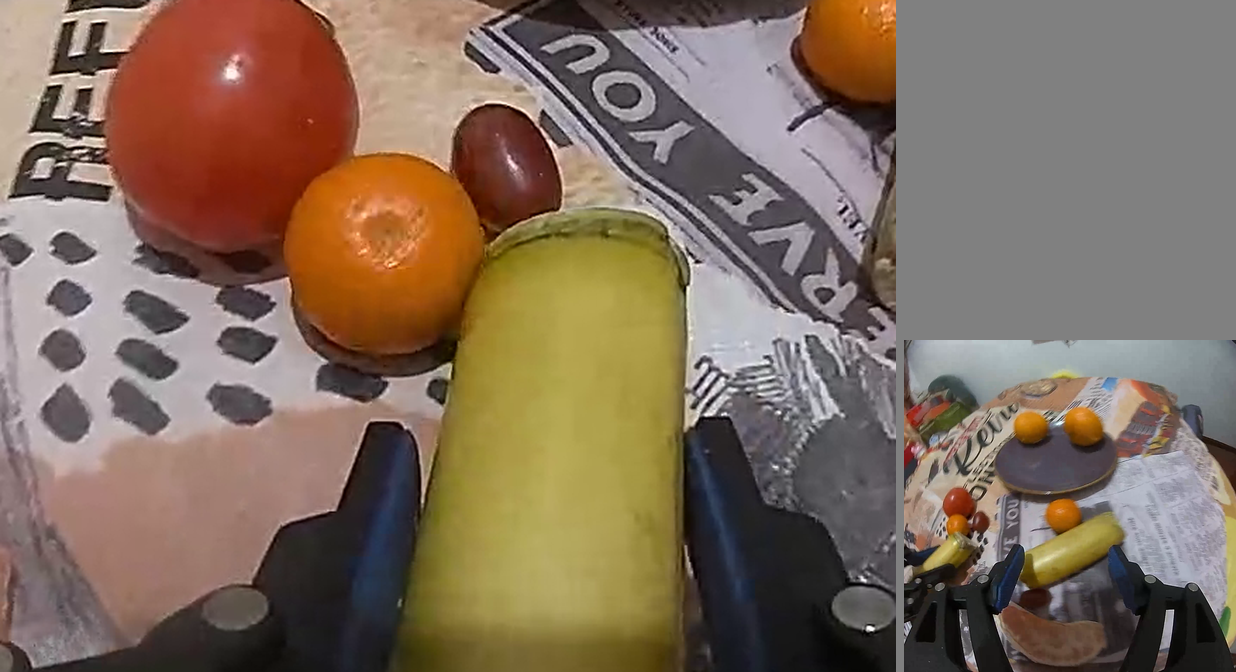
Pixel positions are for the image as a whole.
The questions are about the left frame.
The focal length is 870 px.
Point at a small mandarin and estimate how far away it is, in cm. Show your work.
Location: (381, 256)
Edge pixels: (345, 350), (415, 156)
Size in the image = √((415 - 345)² + (350 - 156)²) = 206 px
True size ≈ 3.5 cm
Depth = focal length × true size / size in the image = 870 × 3.5 / 206 = 14.8 cm
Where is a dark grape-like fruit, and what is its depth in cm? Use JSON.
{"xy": [506, 168], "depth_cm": 16.5}
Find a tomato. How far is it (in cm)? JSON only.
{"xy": [231, 112], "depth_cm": 13.5}
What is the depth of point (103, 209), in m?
0.157
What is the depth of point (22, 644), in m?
0.104
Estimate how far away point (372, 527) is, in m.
0.094
